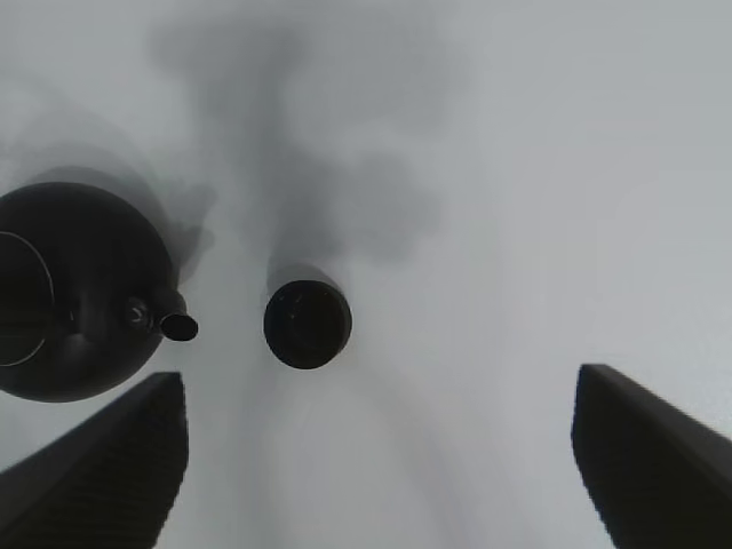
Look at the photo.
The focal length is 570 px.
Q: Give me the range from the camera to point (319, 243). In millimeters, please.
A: 352 mm.
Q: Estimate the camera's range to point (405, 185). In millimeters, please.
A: 339 mm.
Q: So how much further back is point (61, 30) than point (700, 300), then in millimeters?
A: 84 mm.
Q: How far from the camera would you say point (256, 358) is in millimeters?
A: 364 mm.
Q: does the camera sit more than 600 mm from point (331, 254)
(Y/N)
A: N.
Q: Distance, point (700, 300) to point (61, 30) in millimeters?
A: 425 mm.
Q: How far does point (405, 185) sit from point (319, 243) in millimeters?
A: 63 mm.
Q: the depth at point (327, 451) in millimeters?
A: 358 mm.
